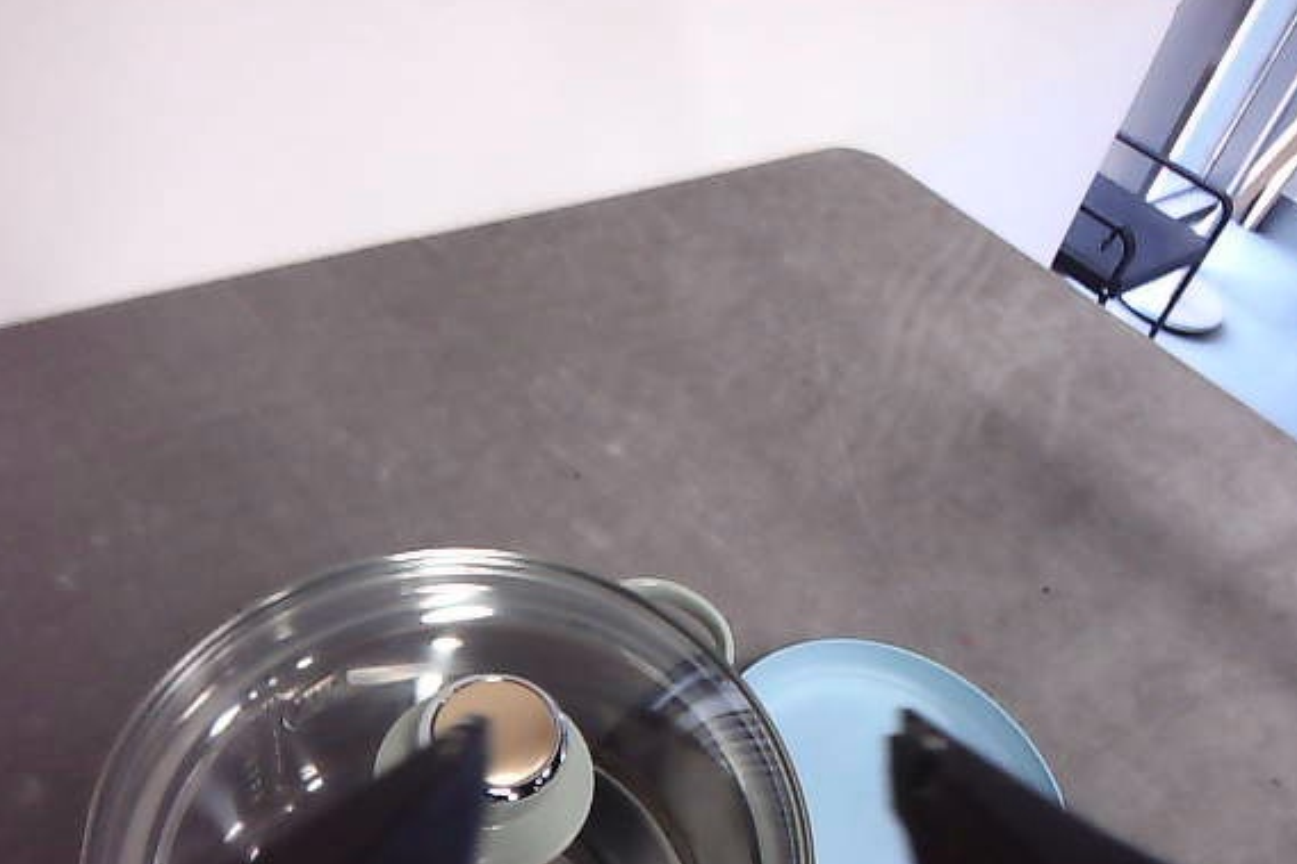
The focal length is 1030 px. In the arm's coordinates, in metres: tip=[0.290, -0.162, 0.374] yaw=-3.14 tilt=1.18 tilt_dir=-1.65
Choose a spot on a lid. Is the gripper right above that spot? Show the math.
Lid: at (288, 721)
Going straight down, the gripper lands: below the picture
Offset right in the picture: about -0.114 m
Offset up in the picture: about 0.163 m
Picture right, in the arm's axes = (cos(yaw), sin(yaw)) = (cos(-3.14), sin(-3.14)) = (-1.000, -0.002)
Picture up, in the arm's axes = (-sin(yaw), cos(yaw)) = (0.002, -1.000)
Move = offset right * picture right + offset up * picture up = -0.114 * (-1.000, -0.002) + 0.163 * (0.002, -1.000) = (0.114, -0.163) m
New position = tip + move = (0.290, -0.162) + (0.114, -0.163) = (0.404, -0.325) m
Length of the move = sqrt(0.114^2 + (-0.163)^2) = 0.199 m
Lined up (within 0.02 m)? 0.199 >= 0.02, so no
